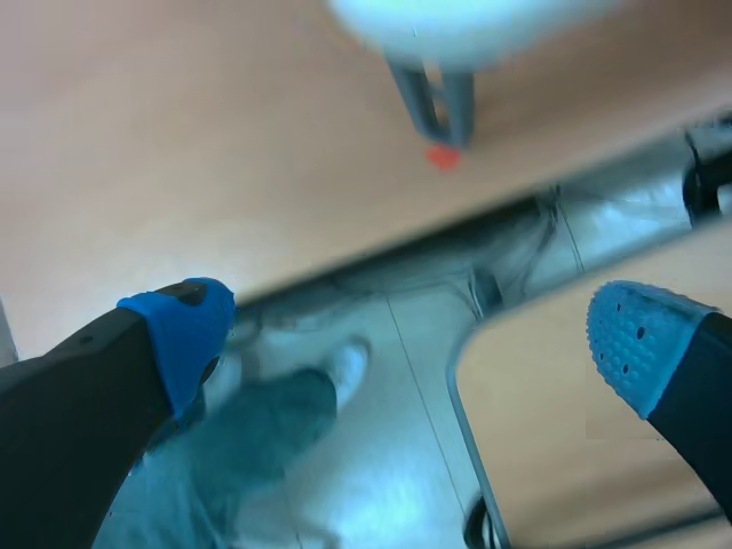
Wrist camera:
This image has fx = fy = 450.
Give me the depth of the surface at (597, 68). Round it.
Approximately 13 in.
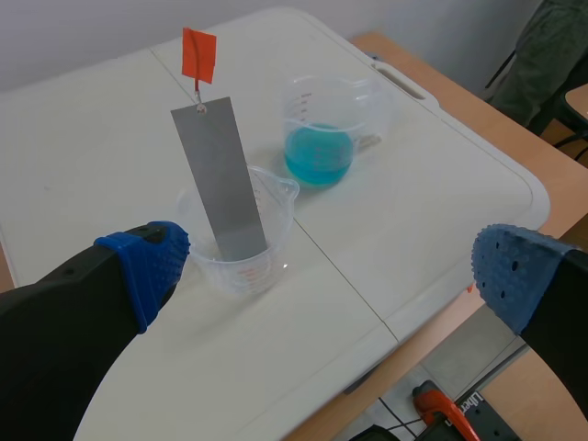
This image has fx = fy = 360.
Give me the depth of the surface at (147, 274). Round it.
Approximately 4 in.
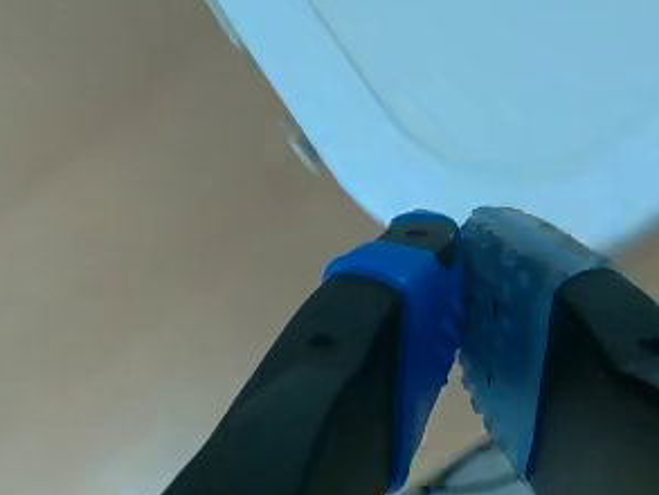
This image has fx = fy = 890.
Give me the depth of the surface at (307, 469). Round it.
Approximately 3 in.
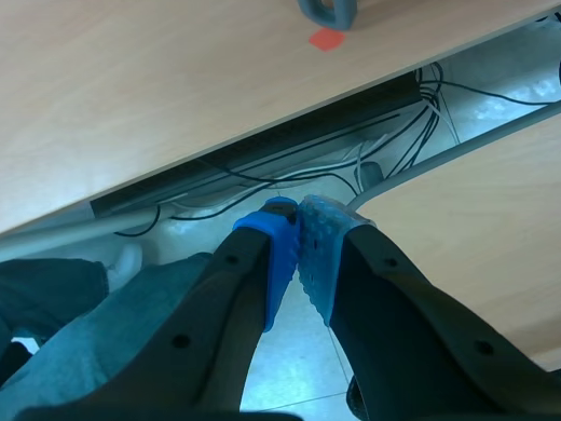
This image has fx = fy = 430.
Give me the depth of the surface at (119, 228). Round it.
Approximately 36 in.
